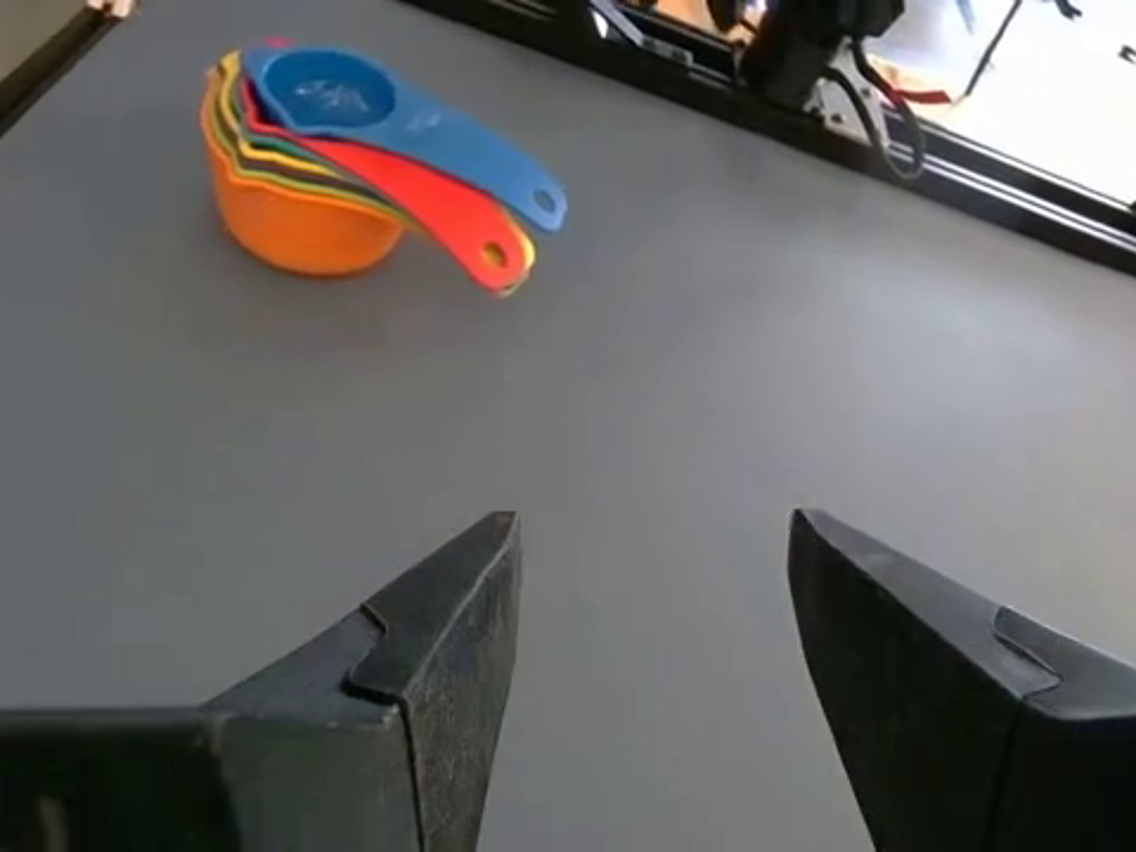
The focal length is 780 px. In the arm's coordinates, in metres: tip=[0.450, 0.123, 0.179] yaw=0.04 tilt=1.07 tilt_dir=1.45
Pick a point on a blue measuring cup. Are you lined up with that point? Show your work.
Blue measuring cup: pixel (334, 98)
Spot straight below the gripper: (481, 821)
Error right in the picture ≈ -0.096 m
Error up in the picture ≈ 0.235 m
Picture right, in the arm's axes = (cos(yaw), sin(yaw)) = (cos(0.04), sin(0.04)) = (0.999, 0.040)
Picture up, in the arm's axes = (-sin(yaw), cos(yaw)) = (-0.040, 0.999)
Move = error right × picture right + error up × picture up = -0.096 × (0.999, 0.040) + 0.235 × (-0.040, 0.999) = (-0.105, 0.231) m
Target = tip + move = (0.450, 0.123) + (-0.105, 0.231) = (0.345, 0.354) m
Distance to move = √((-0.105)² + 0.231²) = 0.254 m
Lined up (within 0.02 m)? 0.254 ≥ 0.02, so no
